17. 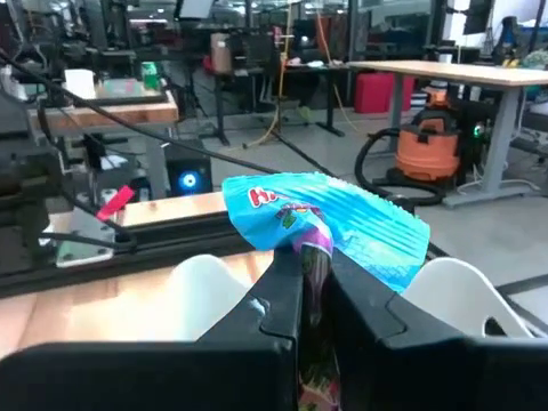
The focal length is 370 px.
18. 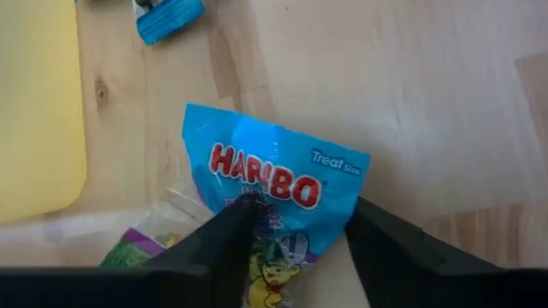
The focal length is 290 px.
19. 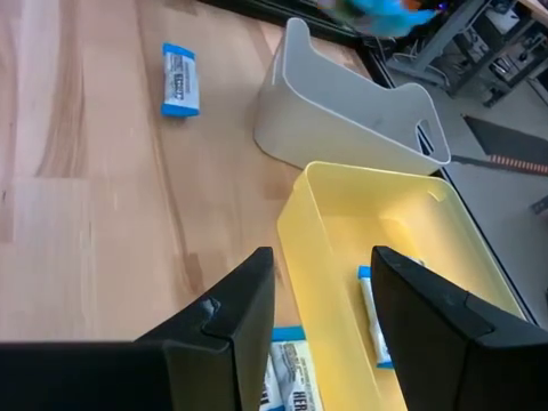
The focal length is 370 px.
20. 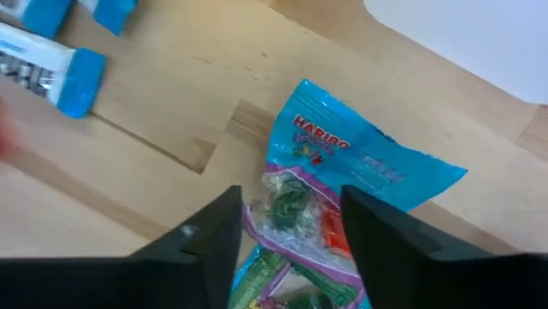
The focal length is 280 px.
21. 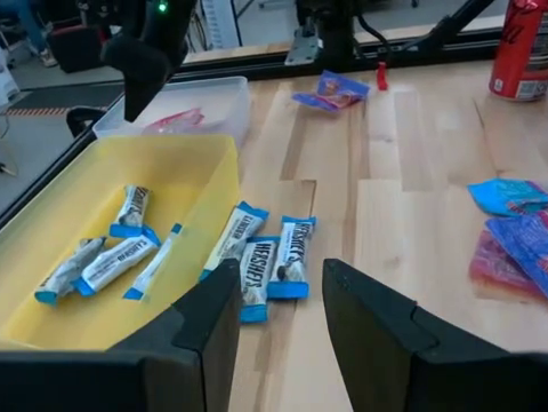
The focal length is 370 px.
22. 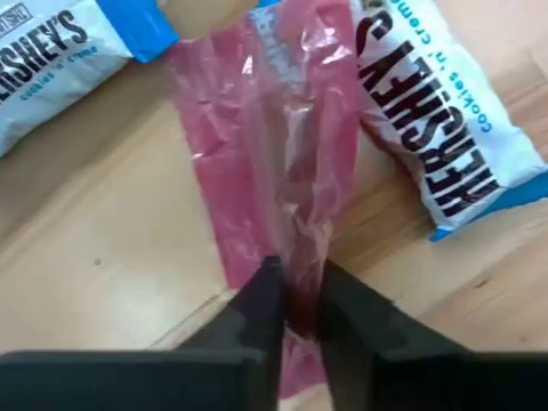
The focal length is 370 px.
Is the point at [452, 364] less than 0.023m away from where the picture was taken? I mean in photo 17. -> Nope
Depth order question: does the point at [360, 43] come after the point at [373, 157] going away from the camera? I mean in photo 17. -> Yep
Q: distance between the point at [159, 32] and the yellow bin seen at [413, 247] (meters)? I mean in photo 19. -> 0.4m
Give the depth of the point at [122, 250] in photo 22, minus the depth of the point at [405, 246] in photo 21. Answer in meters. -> -0.2m
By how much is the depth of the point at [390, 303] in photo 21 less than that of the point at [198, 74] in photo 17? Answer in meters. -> 4.0m
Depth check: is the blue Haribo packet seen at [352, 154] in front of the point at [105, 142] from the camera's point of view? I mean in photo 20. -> Yep
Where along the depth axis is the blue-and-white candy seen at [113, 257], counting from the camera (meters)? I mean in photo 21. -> 0.3m
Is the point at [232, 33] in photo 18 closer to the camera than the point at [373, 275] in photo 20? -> Nope
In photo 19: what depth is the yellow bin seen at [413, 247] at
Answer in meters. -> 0.4m
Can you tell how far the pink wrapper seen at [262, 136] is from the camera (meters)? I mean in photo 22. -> 0.1m
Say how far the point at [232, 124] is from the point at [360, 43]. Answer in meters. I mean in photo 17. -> 1.8m
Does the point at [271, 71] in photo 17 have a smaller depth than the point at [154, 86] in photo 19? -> Nope
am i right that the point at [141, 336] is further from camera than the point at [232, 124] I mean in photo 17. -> Nope
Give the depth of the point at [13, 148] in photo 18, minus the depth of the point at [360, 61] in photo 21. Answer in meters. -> -0.5m
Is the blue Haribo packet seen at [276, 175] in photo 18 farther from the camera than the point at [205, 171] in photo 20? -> Nope
